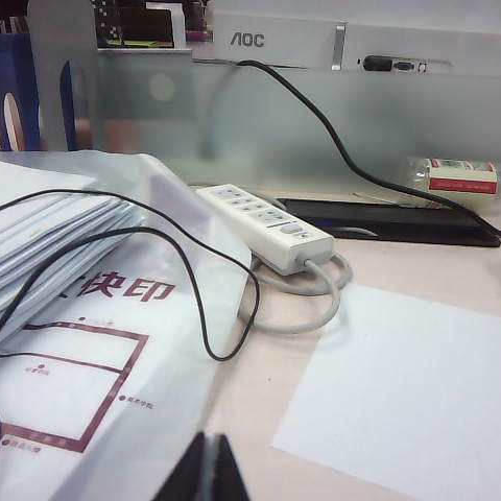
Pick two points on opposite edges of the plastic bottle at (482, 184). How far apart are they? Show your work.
Physical size ≈ 6.3 cm
Opposite edges: (481, 211), (484, 161)
Size in pixels = √((484 − 481)² + (211 − 161)²) = 50 px
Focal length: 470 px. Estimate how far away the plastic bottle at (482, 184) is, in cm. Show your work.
Depth = focal length × physical size / size in pixels = 470 × 6.3 / 50 = 59.2 cm
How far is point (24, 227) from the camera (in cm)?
35.8
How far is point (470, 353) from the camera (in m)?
0.373
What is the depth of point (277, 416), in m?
0.310
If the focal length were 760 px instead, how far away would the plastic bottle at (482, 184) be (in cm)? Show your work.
Depth = focal length × physical size / size in pixels = 760 × 6.3 / 50 = 95.8 cm
